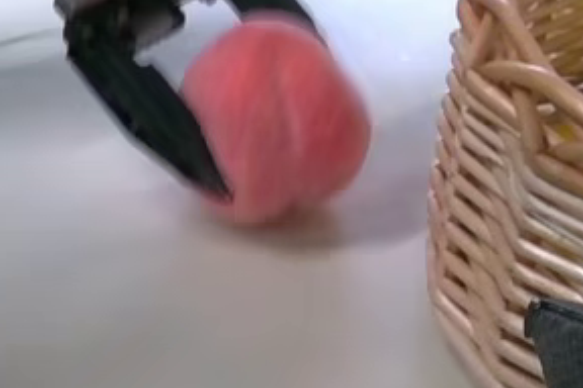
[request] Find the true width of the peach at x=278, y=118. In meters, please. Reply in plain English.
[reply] The peach at x=278, y=118 is roughly 0.05 m across.
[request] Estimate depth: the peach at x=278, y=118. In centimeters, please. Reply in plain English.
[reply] The depth of the peach at x=278, y=118 is 25 cm.
